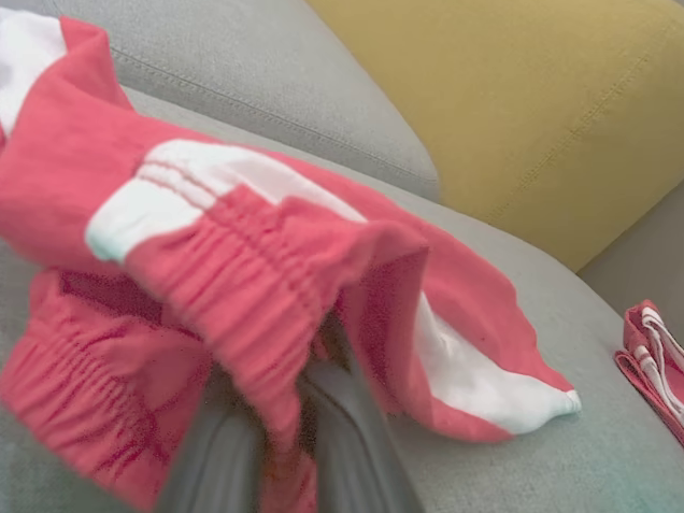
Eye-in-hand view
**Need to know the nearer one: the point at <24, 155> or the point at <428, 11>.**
point at <24, 155>

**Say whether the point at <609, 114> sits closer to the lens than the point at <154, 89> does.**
Nope.

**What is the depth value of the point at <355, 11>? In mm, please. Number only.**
1085

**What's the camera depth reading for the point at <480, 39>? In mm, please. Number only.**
828

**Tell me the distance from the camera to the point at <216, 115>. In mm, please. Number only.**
518

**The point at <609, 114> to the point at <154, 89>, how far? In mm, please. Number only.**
560

